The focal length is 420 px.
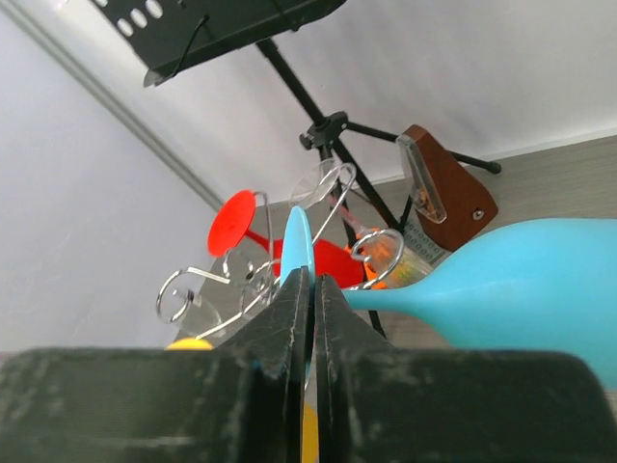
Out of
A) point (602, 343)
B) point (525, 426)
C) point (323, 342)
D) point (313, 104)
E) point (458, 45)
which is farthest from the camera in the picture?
point (458, 45)

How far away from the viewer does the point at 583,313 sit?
0.155 m

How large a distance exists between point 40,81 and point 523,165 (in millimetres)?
951

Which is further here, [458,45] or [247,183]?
[247,183]

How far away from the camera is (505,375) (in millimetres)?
33

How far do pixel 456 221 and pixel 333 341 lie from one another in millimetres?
598

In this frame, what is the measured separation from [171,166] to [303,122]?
1.341ft

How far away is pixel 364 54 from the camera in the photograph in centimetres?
69.5

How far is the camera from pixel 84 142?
3.026 ft

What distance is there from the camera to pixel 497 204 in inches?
26.53

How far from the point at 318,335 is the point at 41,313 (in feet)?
2.979

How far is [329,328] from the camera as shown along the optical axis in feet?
0.298

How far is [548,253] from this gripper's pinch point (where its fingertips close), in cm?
9.7

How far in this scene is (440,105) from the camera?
72.4 cm

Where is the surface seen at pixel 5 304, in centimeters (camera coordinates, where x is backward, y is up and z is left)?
(-77.6, -13.4, 55.8)

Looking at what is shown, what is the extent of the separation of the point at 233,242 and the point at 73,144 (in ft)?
2.274

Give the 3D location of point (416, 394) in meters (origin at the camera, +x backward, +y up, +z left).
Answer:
(-0.032, -0.013, -0.008)

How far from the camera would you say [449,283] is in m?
0.173

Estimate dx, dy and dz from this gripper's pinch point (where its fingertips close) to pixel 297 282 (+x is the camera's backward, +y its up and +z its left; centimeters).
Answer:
(2.3, 0.2, 0.5)

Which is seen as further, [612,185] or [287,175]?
[287,175]

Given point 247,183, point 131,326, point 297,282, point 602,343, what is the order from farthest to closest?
point 247,183 → point 131,326 → point 602,343 → point 297,282

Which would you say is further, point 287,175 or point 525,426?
point 287,175

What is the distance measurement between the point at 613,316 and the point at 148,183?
1026 mm

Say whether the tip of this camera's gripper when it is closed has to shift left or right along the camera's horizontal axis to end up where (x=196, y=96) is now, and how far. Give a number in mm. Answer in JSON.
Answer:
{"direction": "left", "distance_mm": 240}

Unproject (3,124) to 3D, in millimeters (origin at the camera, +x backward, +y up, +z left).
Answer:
(-806, 204, 583)

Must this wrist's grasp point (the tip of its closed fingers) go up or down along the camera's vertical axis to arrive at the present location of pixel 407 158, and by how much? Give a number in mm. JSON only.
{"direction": "up", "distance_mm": 123}

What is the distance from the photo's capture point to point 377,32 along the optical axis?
0.657 meters
